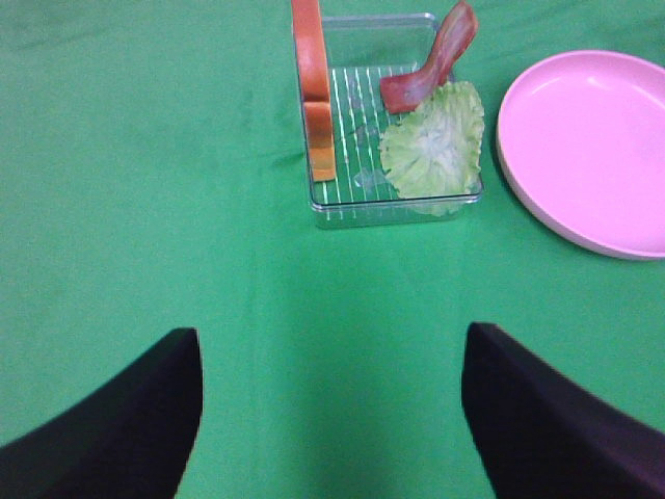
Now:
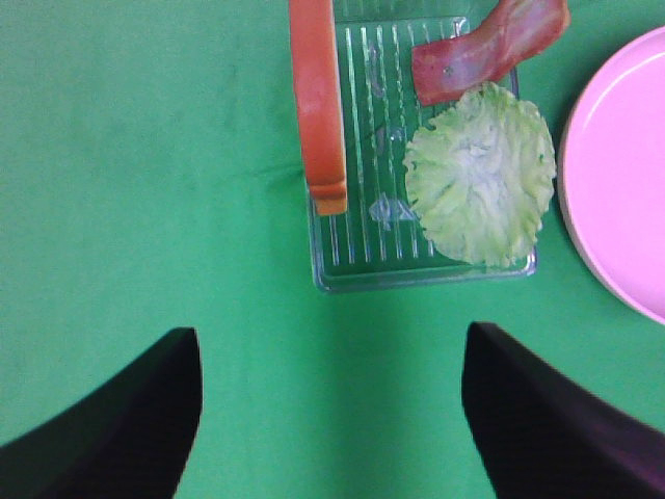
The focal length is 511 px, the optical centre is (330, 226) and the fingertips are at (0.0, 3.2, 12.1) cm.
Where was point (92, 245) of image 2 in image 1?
[132, 205]
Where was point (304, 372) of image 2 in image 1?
[302, 299]
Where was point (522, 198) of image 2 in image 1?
[466, 146]
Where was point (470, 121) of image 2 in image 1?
[426, 118]
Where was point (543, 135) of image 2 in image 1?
[473, 94]
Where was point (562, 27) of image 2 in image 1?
[474, 31]
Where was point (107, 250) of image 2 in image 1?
[143, 208]
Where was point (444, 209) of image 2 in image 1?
[412, 176]
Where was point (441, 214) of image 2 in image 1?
[410, 180]
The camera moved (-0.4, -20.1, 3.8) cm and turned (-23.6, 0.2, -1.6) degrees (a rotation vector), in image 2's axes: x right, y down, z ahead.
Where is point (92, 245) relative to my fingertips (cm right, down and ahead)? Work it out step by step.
Match in image 1: (132, 205)
Lens distortion: small
Without the rotation = (132, 205) rotated by (23.6, -0.2, 1.6) degrees = (111, -30)
Parallax in y = -30 − 245 = -275 px
Pixels from centre = -30 − 226 = -256 px
Depth = (focal length × move down − pixels from centre × move ahead) / parallax = (511 × (-20.1) − (-256) × 3.8) / (-275) = (-10271.1 − (-972.8)) / (-275) = -9298.3 / (-275) = 33.8 cm
Right of the camera ≈ -15.6 cm
Down from the camera ≈ 1.3 cm
From the fingertips = (right, down, depth) − fingertips = (-15.6, 1.3, 33.8) − (0.0, 3.2, 12.1) = (-15.6, -1.9, 21.7) cm
If I closed now, would that point be between the fingertips? no
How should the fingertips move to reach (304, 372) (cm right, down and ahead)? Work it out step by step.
Match in image 1: (302, 299)
Lens distortion: small
Without the rotation = (302, 299) rotated by (23.6, -0.2, 1.6) degrees = (300, 84)
Parallax in y = 84 − 372 = -288 px
Pixels from centre = 84 − 226 = -142 px
Depth = (focal length × move down − pixels from centre × move ahead) / parallax = (511 × (-20.1) − (-142) × 3.8) / (-288) = (-10271.1 − (-539.6)) / (-288) = -9731.5 / (-288) = 33.8 cm
Right of the camera = (x − centre x) × depth / focal length = (304 − 330) × 33.8 / 511 = -1.7 cm
Down from the camera = (y − centre y) × depth / focal length = (372 − 226) × 33.8 / 511 = 9.7 cm
From the fingertips = (right, down, depth) − fingertips = (-1.7, 9.7, 33.8) − (0.0, 3.2, 12.1) = (-1.7, 6.5, 21.7) cm
If I closed now, would that point be between the fingertips? no
